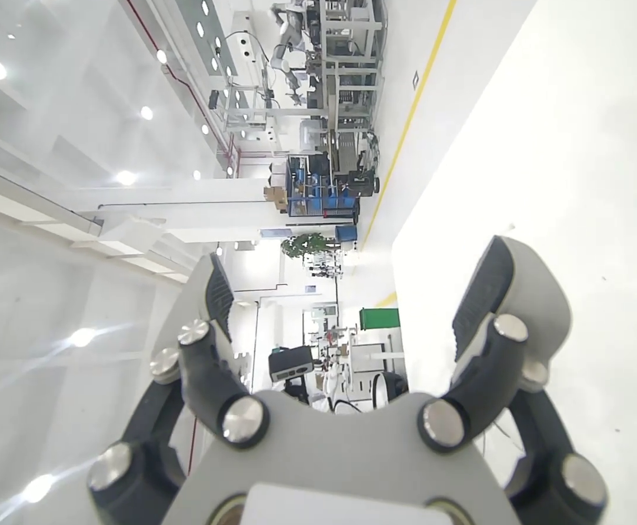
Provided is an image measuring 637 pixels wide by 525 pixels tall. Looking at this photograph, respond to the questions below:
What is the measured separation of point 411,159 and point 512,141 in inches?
96.89

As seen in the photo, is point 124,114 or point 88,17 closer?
point 88,17

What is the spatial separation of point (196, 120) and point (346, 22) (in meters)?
4.467

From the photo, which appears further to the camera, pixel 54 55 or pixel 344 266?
pixel 344 266

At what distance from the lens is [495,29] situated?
112.9cm

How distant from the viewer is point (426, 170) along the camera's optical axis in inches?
83.17

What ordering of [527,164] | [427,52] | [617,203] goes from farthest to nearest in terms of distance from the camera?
[427,52], [527,164], [617,203]

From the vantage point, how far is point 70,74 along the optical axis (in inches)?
144.42

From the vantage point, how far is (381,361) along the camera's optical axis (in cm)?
377.2

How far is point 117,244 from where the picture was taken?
506.2cm

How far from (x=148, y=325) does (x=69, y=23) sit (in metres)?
5.135

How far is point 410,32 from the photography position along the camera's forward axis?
2.179 meters

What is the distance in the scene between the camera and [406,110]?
2425mm

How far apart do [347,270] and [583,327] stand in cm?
638.2

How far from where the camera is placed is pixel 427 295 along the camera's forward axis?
0.537 metres

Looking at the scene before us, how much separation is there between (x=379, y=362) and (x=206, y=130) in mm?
6226

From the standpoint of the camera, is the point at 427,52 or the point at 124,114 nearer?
the point at 427,52

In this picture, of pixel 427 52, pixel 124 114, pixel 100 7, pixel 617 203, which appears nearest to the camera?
pixel 617 203

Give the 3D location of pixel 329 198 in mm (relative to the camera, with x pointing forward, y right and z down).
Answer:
(5356, 263, -1361)

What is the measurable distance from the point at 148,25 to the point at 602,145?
723.3 centimetres

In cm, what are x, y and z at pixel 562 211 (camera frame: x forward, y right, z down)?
(20.8, 21.8, -4.5)

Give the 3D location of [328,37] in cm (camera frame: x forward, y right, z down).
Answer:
(305.1, 13.1, -288.8)

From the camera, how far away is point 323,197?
17.153ft
